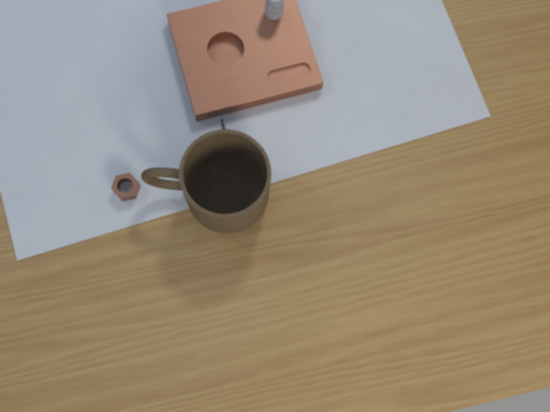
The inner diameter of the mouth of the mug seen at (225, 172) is 3.2 inches.
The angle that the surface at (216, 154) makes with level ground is 89°.
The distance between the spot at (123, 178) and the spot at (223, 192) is 4.2 inches.
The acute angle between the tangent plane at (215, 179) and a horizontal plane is 0°.
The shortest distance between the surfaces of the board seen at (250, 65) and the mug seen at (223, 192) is 1.7 inches.
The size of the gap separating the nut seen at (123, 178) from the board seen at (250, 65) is 3.6 inches.
